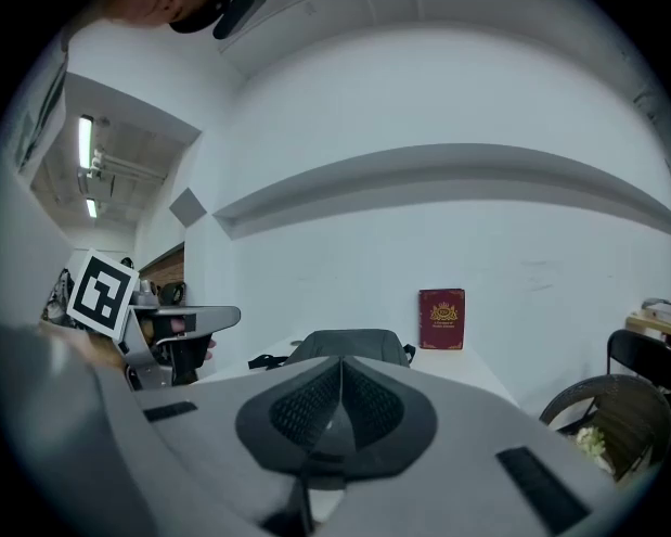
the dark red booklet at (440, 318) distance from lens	51.3 centimeters
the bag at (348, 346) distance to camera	44.6 centimeters
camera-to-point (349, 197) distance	72.1 centimeters
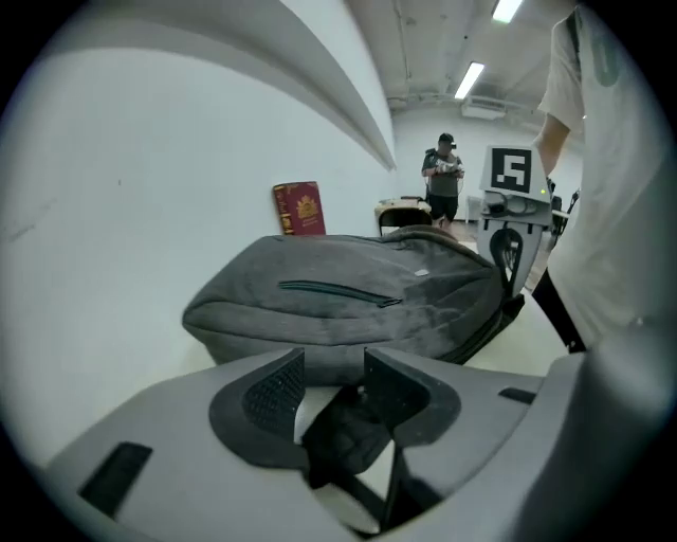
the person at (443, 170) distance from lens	147.8 centimeters
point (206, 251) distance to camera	26.6 centimeters
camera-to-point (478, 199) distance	257.5 centimeters
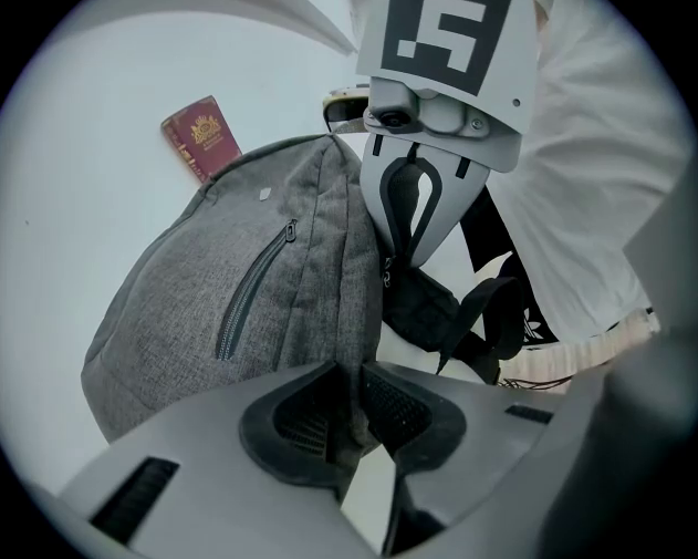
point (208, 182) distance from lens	22.5 centimeters
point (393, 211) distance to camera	13.3 centimeters
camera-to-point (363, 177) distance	12.8 centimeters
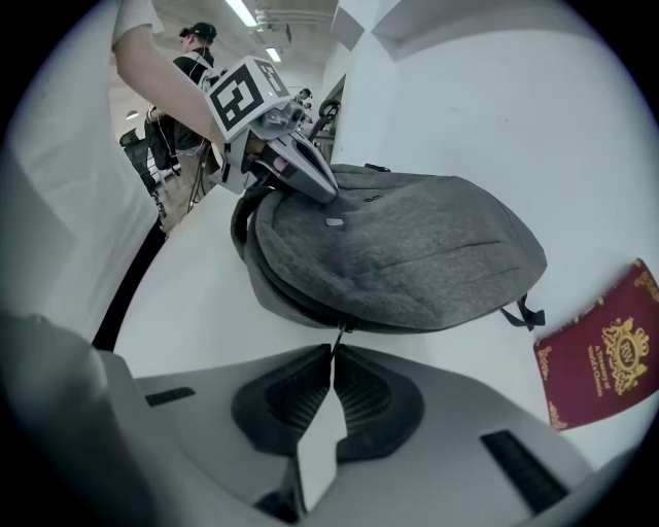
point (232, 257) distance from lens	18.9 centimeters
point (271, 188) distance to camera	19.2 centimeters
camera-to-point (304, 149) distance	18.5 centimeters
